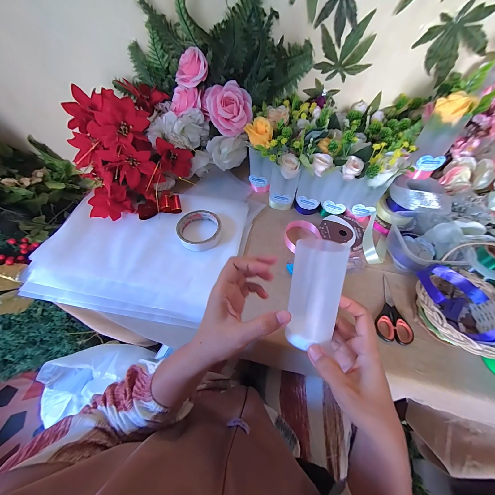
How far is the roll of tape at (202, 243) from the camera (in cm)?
44.5
